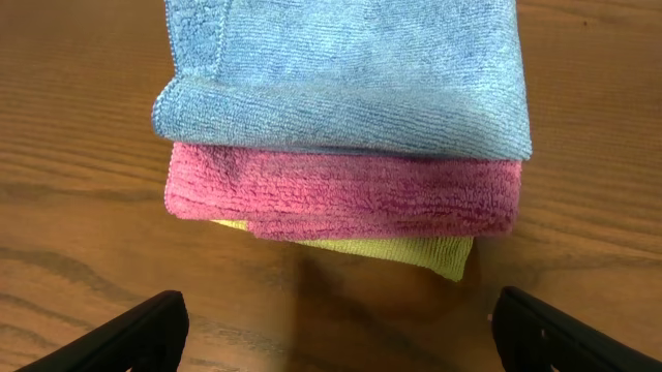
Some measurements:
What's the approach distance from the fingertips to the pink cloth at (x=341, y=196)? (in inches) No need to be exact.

2 inches

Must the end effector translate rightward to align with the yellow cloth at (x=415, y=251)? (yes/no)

Yes

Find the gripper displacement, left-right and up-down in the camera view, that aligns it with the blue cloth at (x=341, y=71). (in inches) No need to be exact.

Right: 0 inches, up: 2 inches

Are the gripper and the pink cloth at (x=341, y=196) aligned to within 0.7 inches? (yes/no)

Yes

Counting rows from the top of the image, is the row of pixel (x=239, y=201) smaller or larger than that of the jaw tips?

Smaller

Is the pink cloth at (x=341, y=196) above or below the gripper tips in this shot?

Above

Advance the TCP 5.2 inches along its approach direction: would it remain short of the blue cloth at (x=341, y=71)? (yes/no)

No

